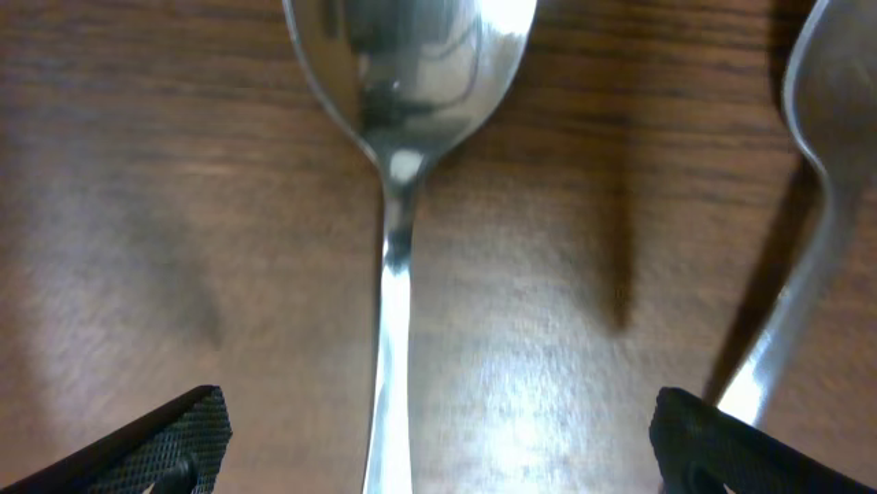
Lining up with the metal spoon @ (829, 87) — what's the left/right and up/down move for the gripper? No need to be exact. Right: 7 centimetres and up: 6 centimetres.
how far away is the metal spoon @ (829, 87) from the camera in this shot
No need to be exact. 8 centimetres.
